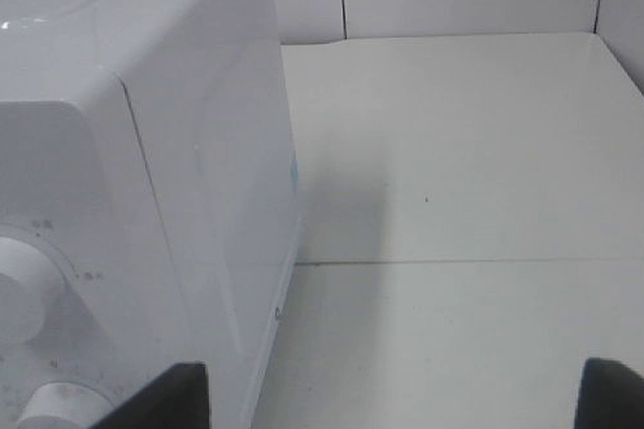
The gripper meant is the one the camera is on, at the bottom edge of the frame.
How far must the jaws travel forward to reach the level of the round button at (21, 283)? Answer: Close to 11.1cm.
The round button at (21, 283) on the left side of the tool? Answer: yes
